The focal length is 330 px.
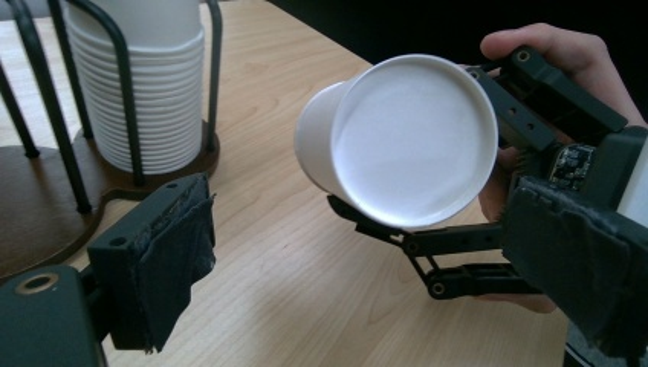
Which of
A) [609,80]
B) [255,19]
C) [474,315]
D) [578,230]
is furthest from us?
[255,19]

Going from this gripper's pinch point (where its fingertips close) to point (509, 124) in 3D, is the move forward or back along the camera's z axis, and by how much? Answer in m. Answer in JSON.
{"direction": "forward", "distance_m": 0.032}

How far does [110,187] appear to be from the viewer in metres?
0.231

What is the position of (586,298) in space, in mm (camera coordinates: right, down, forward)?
(50, 22, 63)

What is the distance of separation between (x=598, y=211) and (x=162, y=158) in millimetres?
246

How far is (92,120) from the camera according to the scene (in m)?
0.225

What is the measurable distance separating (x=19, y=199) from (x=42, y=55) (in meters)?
0.110

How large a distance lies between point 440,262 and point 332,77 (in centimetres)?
29.5

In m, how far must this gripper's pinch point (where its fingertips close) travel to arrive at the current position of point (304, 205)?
0.173

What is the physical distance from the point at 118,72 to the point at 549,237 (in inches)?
8.49

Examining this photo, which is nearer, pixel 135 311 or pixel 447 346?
pixel 135 311

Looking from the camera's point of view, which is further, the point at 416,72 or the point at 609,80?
the point at 609,80

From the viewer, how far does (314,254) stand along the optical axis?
0.828 ft

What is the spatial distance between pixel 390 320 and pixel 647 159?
0.177 meters

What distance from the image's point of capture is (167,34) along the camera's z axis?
7.30 inches

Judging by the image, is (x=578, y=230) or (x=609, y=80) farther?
(x=609, y=80)

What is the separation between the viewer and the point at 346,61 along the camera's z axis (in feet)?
1.666

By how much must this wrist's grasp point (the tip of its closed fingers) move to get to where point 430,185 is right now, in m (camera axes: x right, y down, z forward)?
(0.025, -0.007, -0.004)

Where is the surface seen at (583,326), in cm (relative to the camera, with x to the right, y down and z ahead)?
(5.0, 2.8, 6.4)

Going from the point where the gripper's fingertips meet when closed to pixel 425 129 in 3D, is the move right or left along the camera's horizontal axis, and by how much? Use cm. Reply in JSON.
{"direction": "right", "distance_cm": 2.4}

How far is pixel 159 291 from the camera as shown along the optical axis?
2.84 inches

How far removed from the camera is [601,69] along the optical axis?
0.149 meters

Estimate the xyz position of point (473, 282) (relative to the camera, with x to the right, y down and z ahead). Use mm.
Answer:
(65, 43, 144)

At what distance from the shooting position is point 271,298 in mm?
219

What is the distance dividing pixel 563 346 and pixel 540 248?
0.249 m

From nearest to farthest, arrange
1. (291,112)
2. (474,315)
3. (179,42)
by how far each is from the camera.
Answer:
(179,42) < (474,315) < (291,112)

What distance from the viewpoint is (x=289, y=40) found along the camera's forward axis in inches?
19.99
